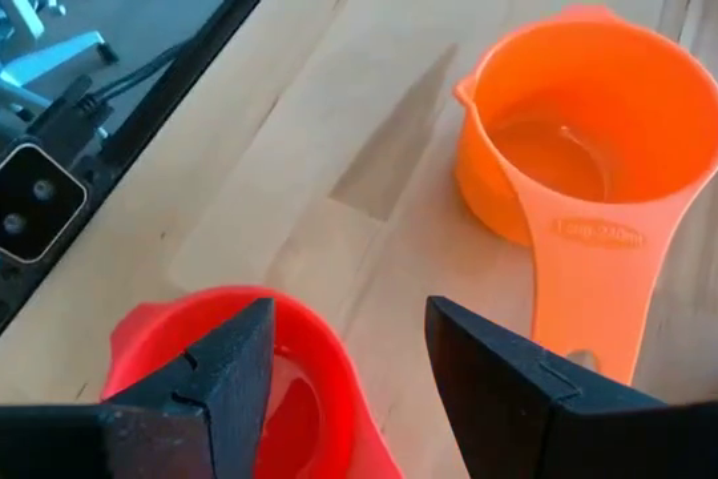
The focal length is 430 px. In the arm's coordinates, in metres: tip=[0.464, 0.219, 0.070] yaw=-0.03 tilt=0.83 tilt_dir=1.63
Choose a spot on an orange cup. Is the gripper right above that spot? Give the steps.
Orange cup: pixel (593, 147)
Spot straight below the gripper: (358, 368)
Error right in the image ≈ 0.111 m
Error up in the image ≈ 0.093 m
Image right, in the arm's axes = (cos(yaw), sin(yaw)) = (cos(-0.03), sin(-0.03)) = (1.000, -0.030)
Image up, in the arm's axes = (-sin(yaw), cos(yaw)) = (0.030, 1.000)
Move = error right × image right + error up × image up = 0.111 × (1.000, -0.030) + 0.093 × (0.030, 1.000) = (0.114, 0.090) m
Target = tip + move = (0.464, 0.219) + (0.114, 0.090) = (0.578, 0.309) m
Distance to move = √(0.114² + 0.090²) = 0.145 m
Lined up (within 0.02 m)? 0.145 ≥ 0.02, so no
